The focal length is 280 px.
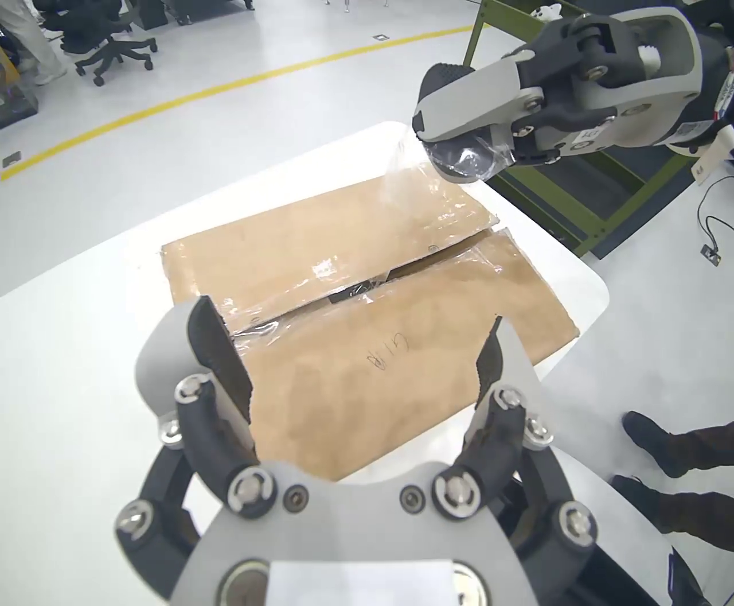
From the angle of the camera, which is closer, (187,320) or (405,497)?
(405,497)

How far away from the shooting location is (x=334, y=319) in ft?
0.759

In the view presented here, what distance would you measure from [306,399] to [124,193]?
1686mm

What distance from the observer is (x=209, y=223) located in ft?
1.500

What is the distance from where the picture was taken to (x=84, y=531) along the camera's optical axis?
268 mm

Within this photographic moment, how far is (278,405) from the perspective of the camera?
7.79 inches

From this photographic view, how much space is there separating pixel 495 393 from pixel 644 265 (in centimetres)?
183.9

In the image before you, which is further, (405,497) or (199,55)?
(199,55)

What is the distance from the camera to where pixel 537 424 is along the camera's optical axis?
0.081 m

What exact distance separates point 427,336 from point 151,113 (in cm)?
228.3

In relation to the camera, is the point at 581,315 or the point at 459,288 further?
the point at 581,315

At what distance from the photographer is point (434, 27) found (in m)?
2.489

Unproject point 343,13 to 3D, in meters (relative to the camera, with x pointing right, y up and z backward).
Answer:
(-0.130, 2.896, -2.515)

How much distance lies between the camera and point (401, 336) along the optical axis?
22.8 centimetres

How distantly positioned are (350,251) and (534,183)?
2.867 feet

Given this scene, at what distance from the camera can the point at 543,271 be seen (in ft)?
1.533

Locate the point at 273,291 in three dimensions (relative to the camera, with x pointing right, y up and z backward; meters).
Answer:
(-0.072, 0.013, -0.238)
